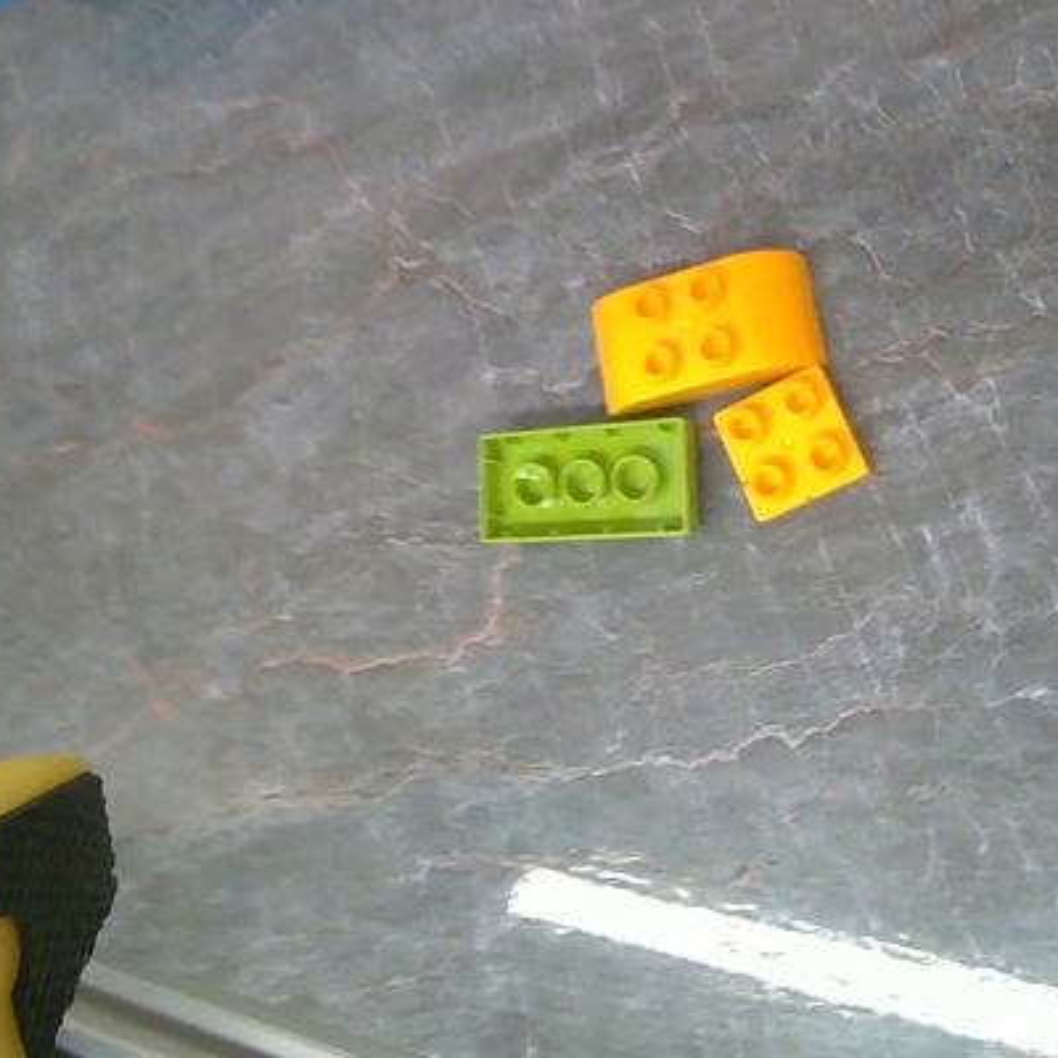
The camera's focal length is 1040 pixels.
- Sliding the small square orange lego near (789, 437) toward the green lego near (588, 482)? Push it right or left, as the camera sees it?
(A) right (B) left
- (B)
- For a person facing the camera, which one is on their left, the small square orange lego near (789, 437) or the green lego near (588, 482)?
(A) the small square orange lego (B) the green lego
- (A)
